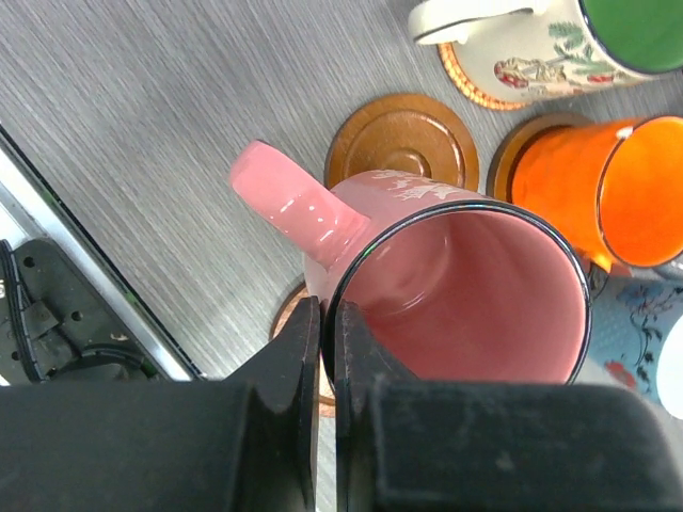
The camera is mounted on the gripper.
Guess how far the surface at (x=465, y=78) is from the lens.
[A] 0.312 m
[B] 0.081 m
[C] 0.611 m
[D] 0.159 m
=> [A]
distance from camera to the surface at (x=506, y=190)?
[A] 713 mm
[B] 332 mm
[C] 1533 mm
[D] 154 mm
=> [B]
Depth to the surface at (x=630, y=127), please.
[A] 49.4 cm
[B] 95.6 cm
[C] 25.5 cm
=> [C]
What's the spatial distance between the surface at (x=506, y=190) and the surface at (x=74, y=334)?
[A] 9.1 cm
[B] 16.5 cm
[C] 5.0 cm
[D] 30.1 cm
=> [D]
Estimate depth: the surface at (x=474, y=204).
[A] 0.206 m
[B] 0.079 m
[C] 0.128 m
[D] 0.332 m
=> [C]
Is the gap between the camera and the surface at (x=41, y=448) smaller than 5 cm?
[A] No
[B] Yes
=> [B]
